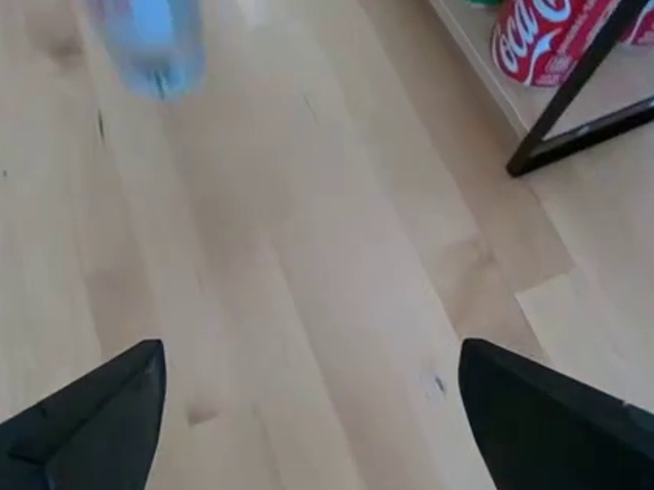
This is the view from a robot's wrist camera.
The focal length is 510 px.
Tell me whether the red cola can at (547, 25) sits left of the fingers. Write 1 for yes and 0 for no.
0
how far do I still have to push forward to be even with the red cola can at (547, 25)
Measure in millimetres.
approximately 216 millimetres
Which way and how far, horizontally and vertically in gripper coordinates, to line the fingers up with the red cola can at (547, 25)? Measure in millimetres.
145 millimetres right and 88 millimetres up
